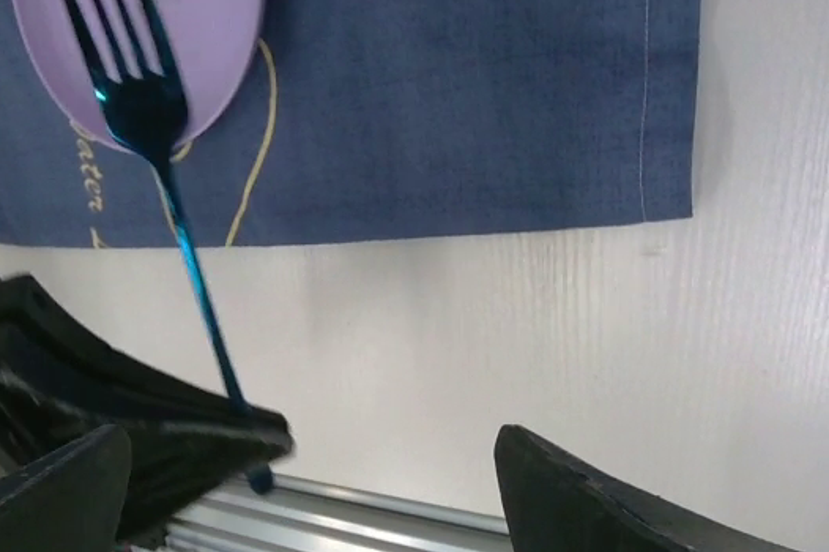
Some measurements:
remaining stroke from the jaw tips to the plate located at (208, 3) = 31.0 centimetres
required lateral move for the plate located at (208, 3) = left
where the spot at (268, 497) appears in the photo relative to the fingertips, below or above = below
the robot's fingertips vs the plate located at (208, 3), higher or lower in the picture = lower
